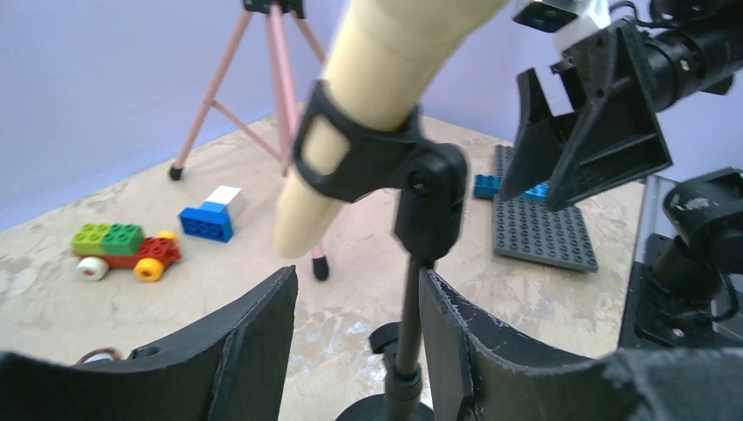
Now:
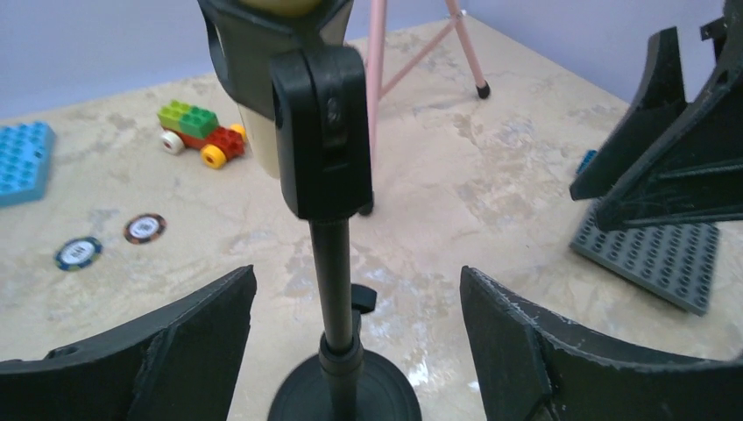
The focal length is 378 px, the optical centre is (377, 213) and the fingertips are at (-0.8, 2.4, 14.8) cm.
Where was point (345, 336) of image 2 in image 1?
[413, 362]
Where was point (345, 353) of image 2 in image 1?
[412, 379]
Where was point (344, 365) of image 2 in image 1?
[411, 390]
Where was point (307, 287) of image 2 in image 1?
[300, 361]
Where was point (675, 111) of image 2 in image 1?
[549, 123]
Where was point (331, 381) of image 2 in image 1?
[395, 407]
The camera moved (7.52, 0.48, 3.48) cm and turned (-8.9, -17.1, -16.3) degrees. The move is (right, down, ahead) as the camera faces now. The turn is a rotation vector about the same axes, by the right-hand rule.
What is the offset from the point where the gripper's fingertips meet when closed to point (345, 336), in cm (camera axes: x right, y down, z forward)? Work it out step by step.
Same point in image 1: (413, 362)
Lens distortion: small
Without the rotation = (413, 362) rotated by (8.9, 17.1, 16.3) degrees = (490, 325)
Parallax in x = 490 - 345 = 145 px
Pixels from centre = 490 - 377 = 113 px
Depth = (focal length * move right - pixels from centre * move ahead) / parallax = (378 * 7.52 - 113 * 3.48) / 145 = (2842.56 - 393.24) / 145 = 2449.32 / 145 = 16.9 cm
Right of the camera = (x - centre x) * depth / focal length = (345 - 377) * 16.9 / 378 = -1.4 cm
Down from the camera = (y - centre y) * depth / focal length = (336 - 213) * 16.9 / 378 = 5.5 cm
Offset = (right, down, depth) - fingertips = (-1.4, 5.5, 16.9) - (-0.8, 2.4, 14.8) = (-0.6, 3.1, 2.1) cm
Between the fingers? no
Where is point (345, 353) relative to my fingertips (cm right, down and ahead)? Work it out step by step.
Same point in image 1: (412, 379)
Lens distortion: small
Without the rotation = (412, 379) rotated by (8.9, 17.1, 16.3) degrees = (484, 339)
Parallax in x = 484 - 345 = 139 px
Pixels from centre = 484 - 377 = 107 px
Depth = (focal length * move right - pixels from centre * move ahead) / parallax = (378 * 7.52 - 107 * 3.48) / 139 = (2842.56 - 372.36) / 139 = 2470.2 / 139 = 17.8 cm
Right of the camera = (x - centre x) * depth / focal length = (345 - 377) * 17.8 / 378 = -1.5 cm
Down from the camera = (y - centre y) * depth / focal length = (353 - 213) * 17.8 / 378 = 6.6 cm
Offset = (right, down, depth) - fingertips = (-1.5, 6.6, 17.8) - (-0.8, 2.4, 14.8) = (-0.7, 4.2, 3.0) cm
Between the fingers? no
